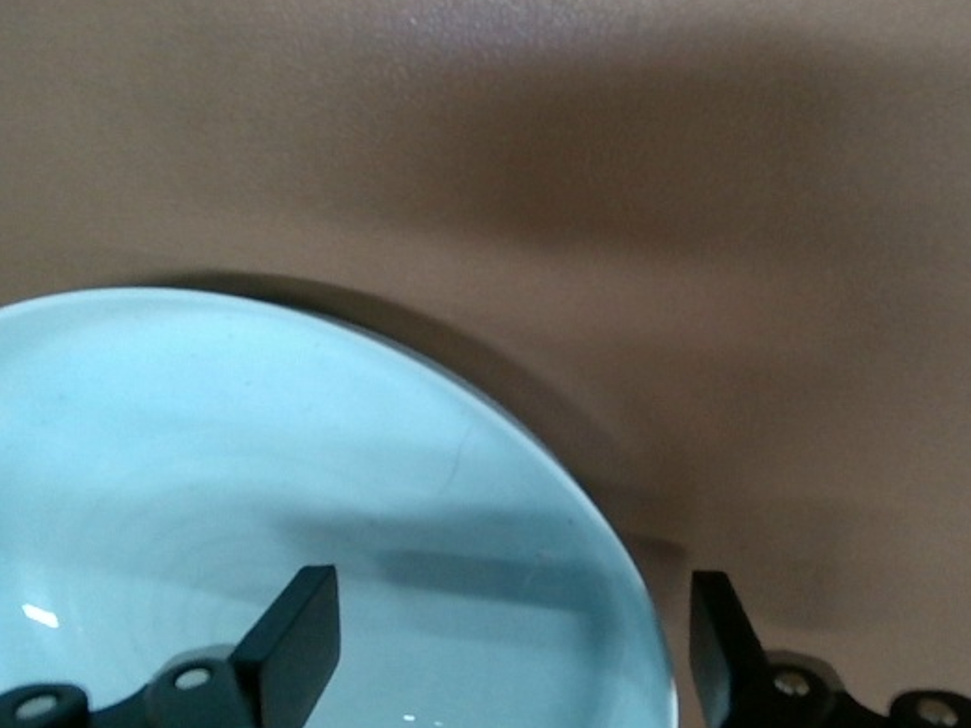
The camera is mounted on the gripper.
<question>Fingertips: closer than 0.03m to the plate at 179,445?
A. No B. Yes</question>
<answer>A.</answer>
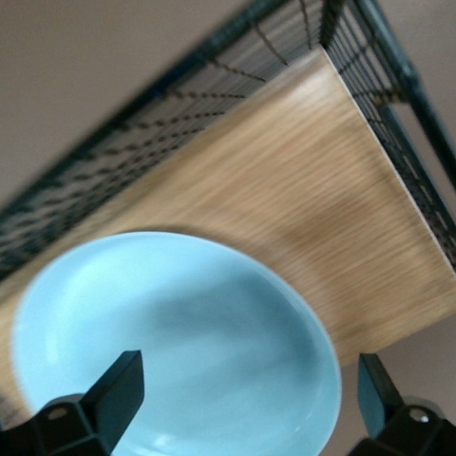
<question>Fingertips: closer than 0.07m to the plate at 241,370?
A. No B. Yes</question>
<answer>B.</answer>
